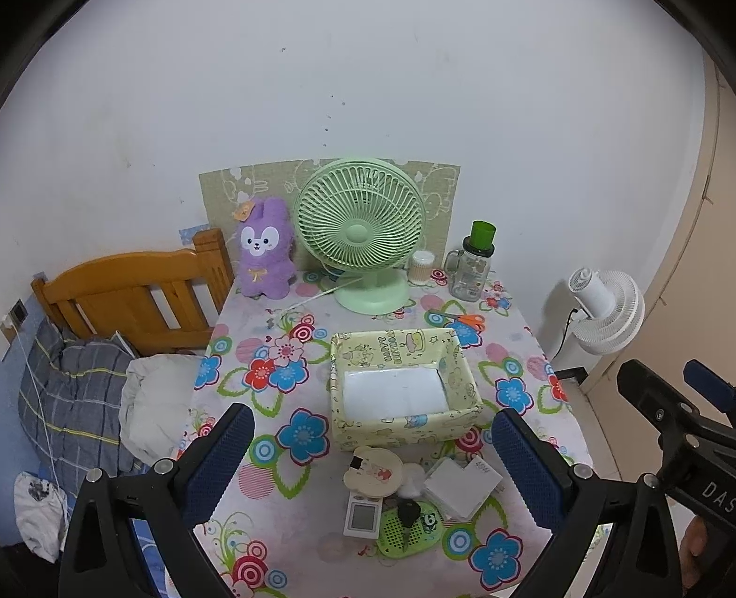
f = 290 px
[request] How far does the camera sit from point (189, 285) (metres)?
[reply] around 0.702 metres
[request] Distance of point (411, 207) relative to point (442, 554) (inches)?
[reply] around 20.0 inches
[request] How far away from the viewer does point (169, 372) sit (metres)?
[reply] around 0.532 metres
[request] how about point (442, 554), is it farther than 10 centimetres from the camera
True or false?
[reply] true
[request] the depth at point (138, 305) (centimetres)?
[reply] around 69.5 centimetres
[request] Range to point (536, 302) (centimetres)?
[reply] around 89.6 centimetres
